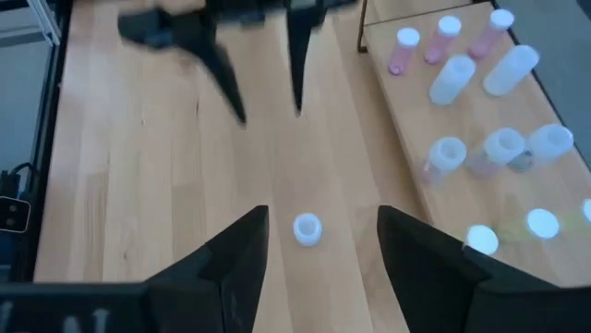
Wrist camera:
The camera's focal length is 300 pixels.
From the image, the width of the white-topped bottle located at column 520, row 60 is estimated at 0.032 m.
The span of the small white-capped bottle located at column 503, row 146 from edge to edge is 0.032 m.
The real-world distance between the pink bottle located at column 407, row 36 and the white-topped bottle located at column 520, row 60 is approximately 0.129 m.
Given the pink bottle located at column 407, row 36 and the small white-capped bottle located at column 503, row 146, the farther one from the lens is the pink bottle.
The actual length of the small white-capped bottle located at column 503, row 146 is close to 0.065 m.
